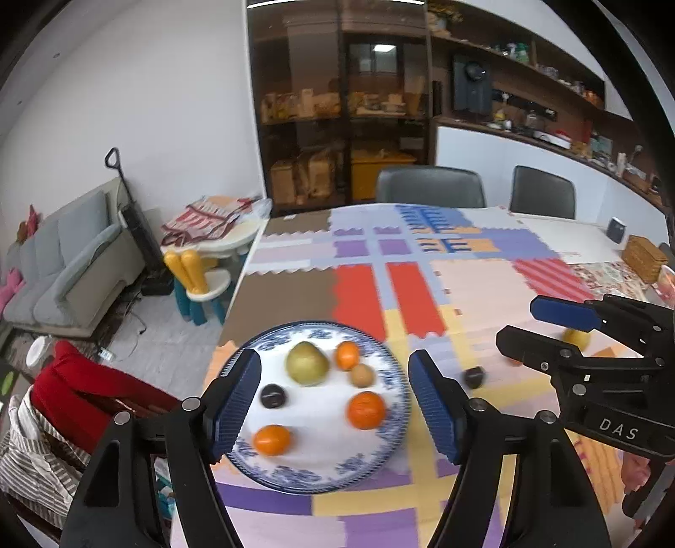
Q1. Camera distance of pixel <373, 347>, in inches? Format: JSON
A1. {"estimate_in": 12.1}

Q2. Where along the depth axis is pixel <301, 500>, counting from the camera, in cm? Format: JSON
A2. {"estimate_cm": 17.8}

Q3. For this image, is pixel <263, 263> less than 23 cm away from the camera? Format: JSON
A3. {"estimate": false}

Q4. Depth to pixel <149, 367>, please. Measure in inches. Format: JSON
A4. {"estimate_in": 43.8}

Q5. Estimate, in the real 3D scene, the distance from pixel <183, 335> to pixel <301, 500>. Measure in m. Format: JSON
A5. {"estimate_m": 1.403}

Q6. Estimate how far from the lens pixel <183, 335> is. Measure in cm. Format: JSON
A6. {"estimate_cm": 129.7}

